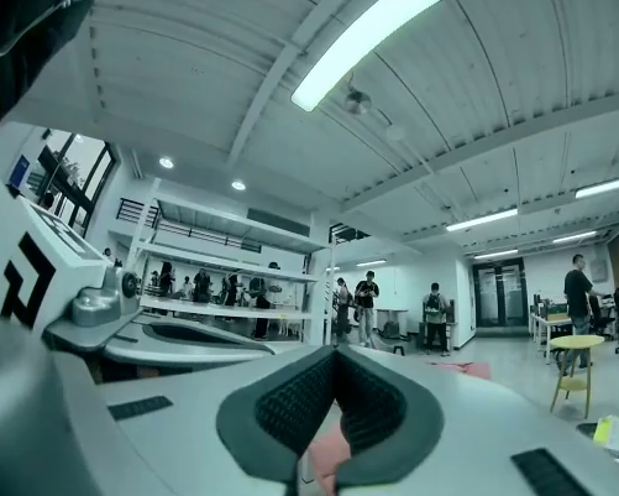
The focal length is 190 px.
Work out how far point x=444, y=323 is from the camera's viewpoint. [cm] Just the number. 343.2
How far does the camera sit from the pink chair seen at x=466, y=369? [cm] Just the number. 64.2
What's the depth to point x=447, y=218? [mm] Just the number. 3134
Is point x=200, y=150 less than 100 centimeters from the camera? No.
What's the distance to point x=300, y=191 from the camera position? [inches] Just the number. 113.3
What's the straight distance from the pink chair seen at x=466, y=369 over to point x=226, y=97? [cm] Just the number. 282.8
